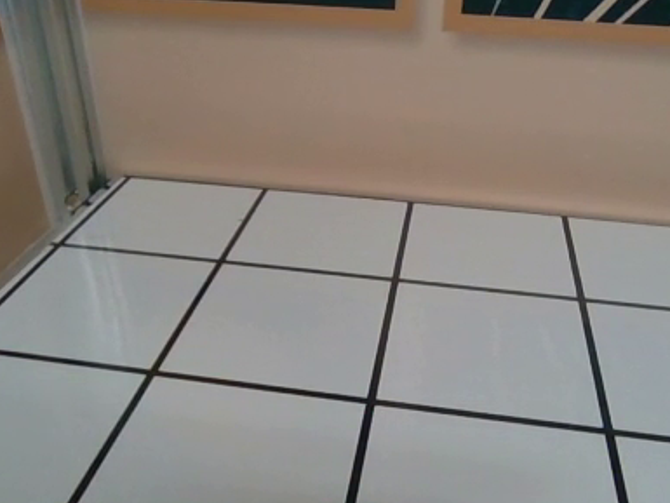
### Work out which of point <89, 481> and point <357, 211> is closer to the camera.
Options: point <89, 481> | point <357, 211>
point <89, 481>

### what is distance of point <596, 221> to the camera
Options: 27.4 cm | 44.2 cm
44.2 cm

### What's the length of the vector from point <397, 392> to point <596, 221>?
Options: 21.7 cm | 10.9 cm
21.7 cm

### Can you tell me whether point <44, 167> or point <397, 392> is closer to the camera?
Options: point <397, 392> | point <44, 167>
point <397, 392>

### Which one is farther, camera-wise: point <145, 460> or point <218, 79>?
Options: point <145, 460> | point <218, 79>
point <218, 79>

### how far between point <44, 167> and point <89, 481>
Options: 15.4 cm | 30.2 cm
30.2 cm

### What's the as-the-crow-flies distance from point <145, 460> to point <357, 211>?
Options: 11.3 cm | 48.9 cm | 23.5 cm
23.5 cm

